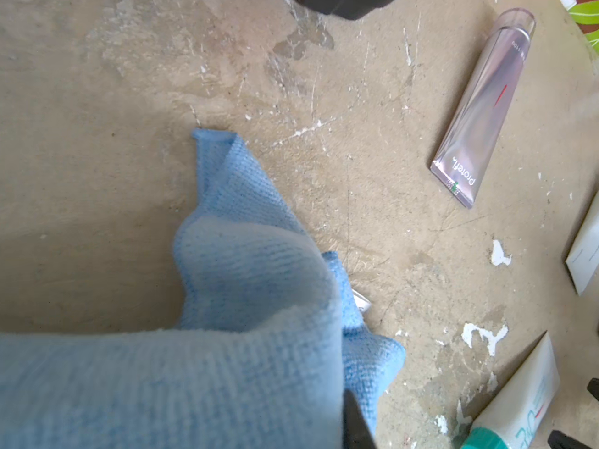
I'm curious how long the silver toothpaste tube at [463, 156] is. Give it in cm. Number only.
16.1
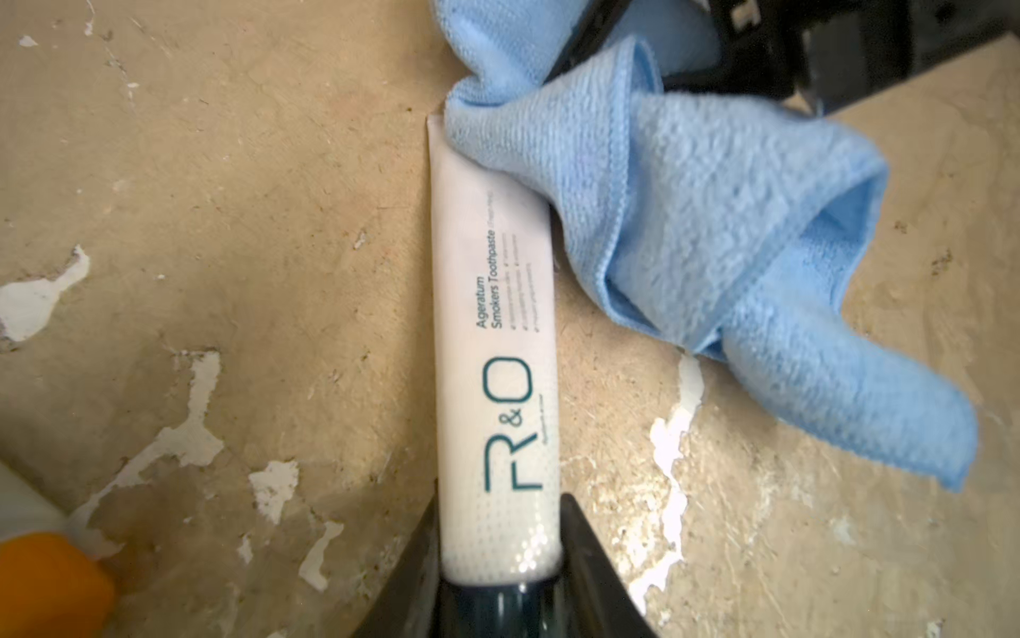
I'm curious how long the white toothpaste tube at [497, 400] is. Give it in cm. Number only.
10.8
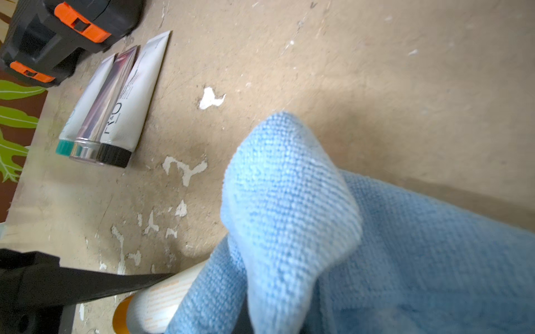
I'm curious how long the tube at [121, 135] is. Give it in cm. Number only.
15.9
